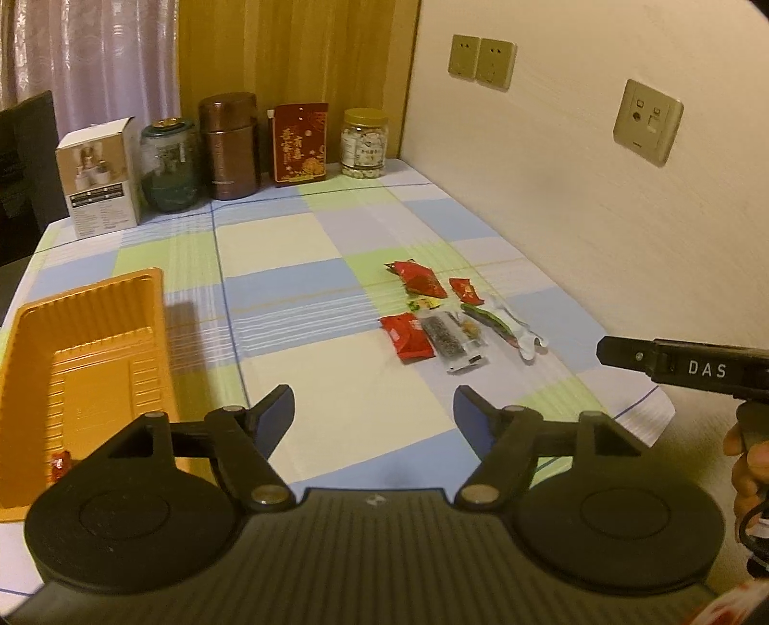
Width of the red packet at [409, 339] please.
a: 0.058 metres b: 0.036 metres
b
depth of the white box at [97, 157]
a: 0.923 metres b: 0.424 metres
b
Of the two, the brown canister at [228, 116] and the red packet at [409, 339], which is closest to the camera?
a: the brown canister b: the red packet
b
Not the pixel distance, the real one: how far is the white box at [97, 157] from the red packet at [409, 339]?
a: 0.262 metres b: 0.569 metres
b
